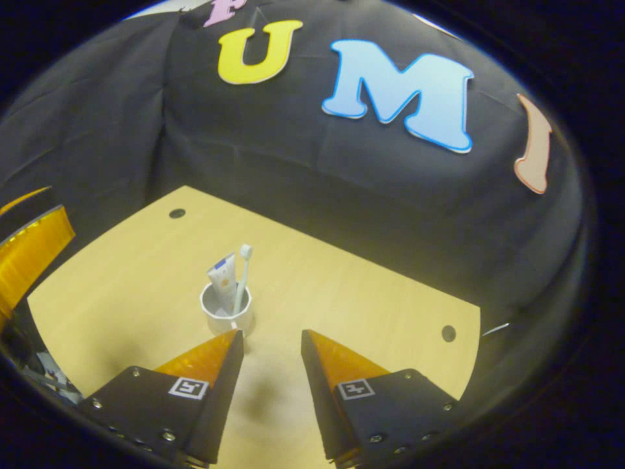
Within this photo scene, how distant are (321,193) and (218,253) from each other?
69.7 cm

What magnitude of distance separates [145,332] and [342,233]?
124.6cm

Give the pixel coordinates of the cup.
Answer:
[227, 308]

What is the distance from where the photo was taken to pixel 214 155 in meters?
1.262

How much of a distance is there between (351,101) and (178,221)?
124.6cm

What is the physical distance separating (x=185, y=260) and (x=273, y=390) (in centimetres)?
76.9

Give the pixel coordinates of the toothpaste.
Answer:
(222,281)

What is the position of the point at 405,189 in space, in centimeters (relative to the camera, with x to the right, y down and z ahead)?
(53.1, -28.9, 110.6)

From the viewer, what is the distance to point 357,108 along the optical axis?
2.995 feet

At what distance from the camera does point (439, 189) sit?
1040 millimetres

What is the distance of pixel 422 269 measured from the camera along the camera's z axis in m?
1.349

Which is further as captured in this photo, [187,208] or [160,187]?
[160,187]

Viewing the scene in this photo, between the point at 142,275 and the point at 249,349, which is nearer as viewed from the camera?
the point at 249,349

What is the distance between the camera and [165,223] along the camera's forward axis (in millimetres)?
1067

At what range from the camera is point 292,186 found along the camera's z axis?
127.2 cm

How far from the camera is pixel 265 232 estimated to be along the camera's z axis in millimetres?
1159

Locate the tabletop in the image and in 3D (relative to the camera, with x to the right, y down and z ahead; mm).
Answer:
(353, 306), at (189, 342, 868)

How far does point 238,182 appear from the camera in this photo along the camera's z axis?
4.377 feet

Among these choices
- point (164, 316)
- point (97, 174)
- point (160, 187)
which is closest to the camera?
point (164, 316)

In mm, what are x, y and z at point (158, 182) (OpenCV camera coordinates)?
(-1318, -572, 1491)
